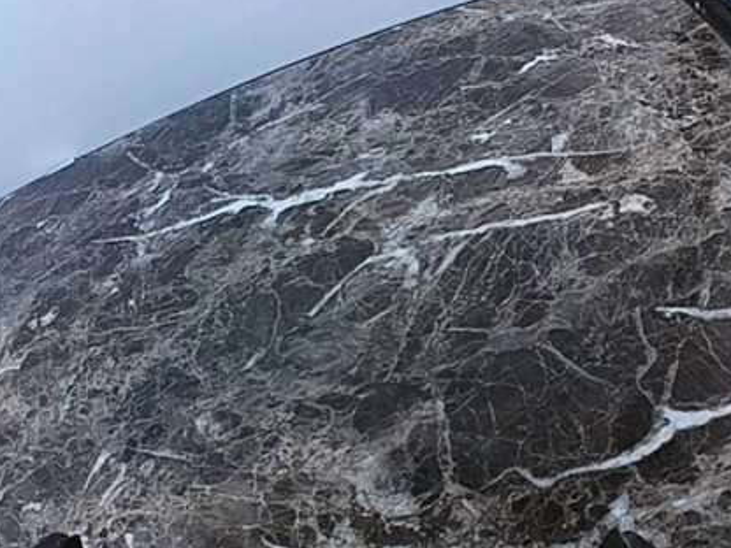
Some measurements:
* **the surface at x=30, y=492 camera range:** 27 cm
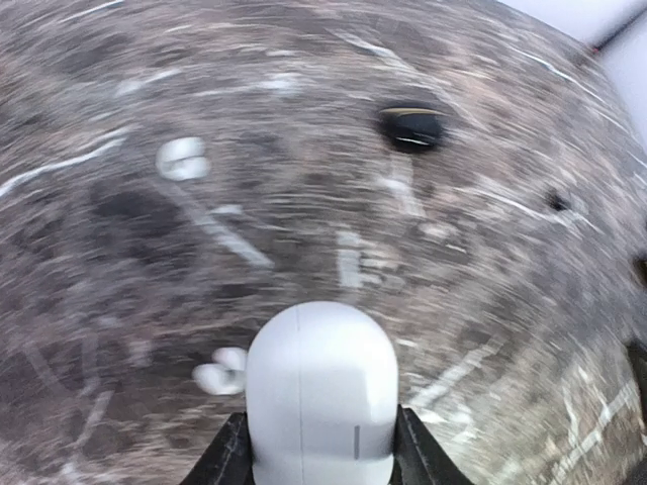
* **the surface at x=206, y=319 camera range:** 19 cm
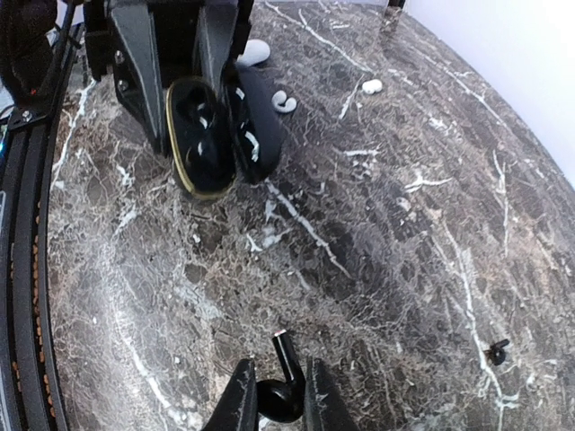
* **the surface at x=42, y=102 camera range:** 30 cm
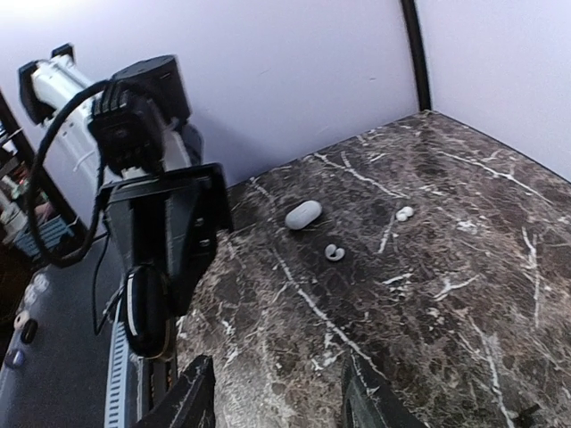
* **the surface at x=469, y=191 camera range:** 45 cm
